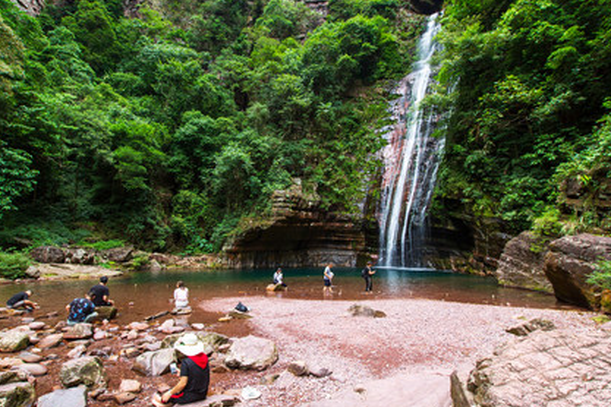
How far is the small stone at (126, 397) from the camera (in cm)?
427.1
